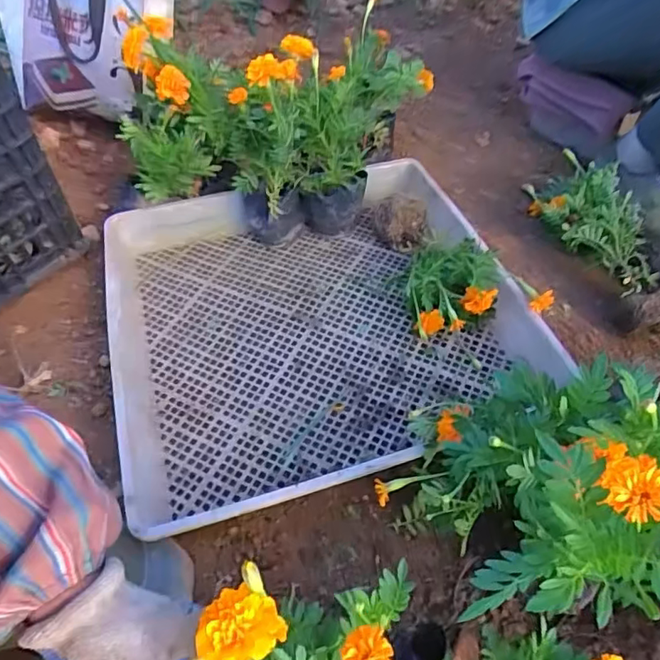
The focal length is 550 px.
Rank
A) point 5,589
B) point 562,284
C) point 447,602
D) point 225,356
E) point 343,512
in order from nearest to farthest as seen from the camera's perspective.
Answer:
point 5,589 → point 447,602 → point 343,512 → point 225,356 → point 562,284

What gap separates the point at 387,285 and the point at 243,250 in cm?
19.6

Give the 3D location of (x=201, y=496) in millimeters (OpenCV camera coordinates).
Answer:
(-118, 153, 503)

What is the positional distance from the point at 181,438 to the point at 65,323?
0.738 ft

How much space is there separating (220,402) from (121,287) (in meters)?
0.199

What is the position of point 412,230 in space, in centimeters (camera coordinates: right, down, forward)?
(10.0, -12.2, 66.4)

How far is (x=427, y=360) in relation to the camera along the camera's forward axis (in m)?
0.585

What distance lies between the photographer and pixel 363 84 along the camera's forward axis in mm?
655

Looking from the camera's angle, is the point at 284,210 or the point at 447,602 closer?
the point at 447,602

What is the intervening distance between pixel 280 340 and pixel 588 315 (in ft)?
1.188

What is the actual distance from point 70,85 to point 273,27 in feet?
1.473

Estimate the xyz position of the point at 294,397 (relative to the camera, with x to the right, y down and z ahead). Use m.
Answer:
(-0.037, 0.071, 0.568)

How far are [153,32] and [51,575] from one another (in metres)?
0.546

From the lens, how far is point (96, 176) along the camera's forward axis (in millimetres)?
789

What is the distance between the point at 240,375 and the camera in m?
0.587

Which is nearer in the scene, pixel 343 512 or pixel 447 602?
pixel 447 602

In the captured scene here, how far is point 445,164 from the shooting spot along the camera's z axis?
81.5cm

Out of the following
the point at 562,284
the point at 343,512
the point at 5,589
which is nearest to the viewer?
the point at 5,589

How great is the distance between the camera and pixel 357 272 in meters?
0.665

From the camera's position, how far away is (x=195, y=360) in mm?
601

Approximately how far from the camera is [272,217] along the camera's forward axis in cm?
65.9

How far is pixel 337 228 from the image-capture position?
27.45 inches

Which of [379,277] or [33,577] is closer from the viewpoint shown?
[33,577]
